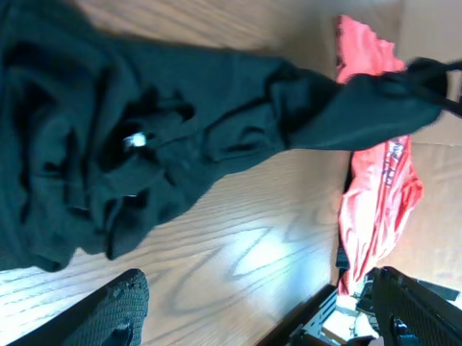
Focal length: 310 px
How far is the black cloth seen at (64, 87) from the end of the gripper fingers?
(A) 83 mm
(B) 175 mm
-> B
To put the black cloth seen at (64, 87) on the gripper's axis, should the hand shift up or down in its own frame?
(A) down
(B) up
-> B
